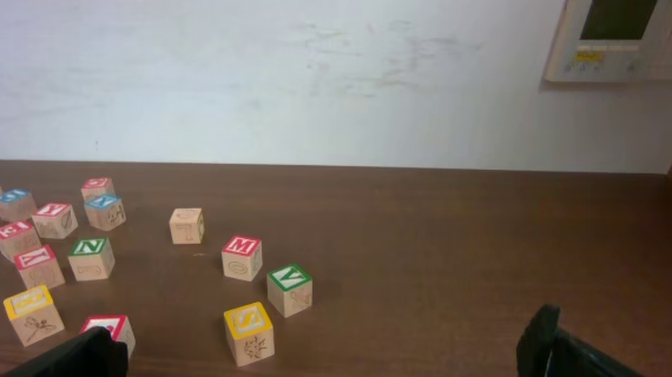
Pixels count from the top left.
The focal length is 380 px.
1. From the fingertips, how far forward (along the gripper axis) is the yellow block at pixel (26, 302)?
6.9 in.
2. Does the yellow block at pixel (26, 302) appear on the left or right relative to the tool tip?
Left.
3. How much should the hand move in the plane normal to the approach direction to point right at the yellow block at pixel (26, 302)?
Left 8.8 in, down 4.9 in.
